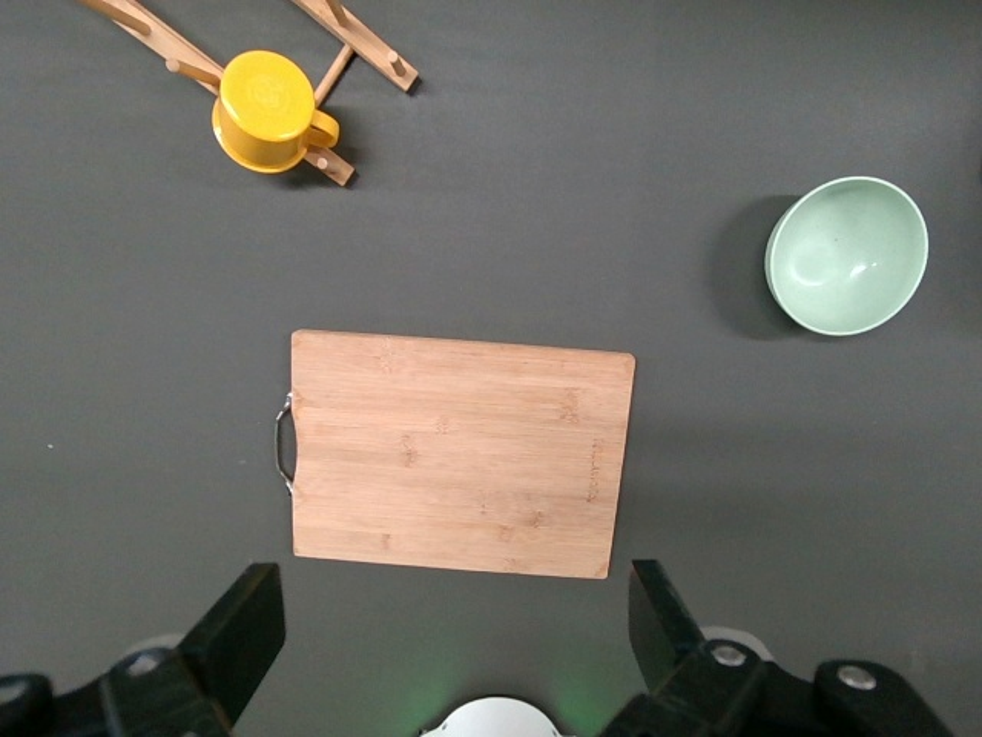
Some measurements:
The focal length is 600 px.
The cutting board located at <451, 453> lies to the gripper's left.
The approach-axis offset between the TCP and the cutting board located at <451, 453> is 43.1 cm.
